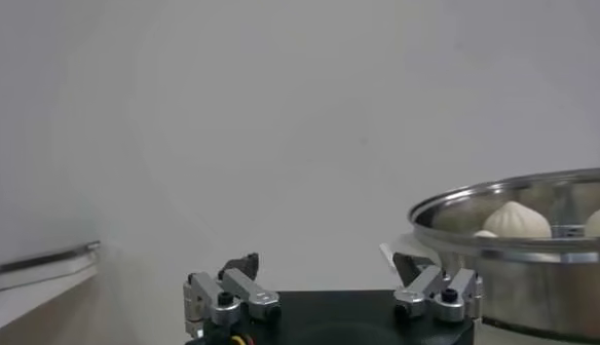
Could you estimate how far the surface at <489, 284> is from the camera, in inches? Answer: 9.9 inches.
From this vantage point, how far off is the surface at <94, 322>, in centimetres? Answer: 63.6 centimetres.
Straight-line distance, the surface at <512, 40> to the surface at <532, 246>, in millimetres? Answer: 586 millimetres.
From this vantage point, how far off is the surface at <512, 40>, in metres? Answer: 0.653 metres.
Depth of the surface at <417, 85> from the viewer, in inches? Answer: 25.5 inches.
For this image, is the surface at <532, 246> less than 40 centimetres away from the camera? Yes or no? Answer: Yes.
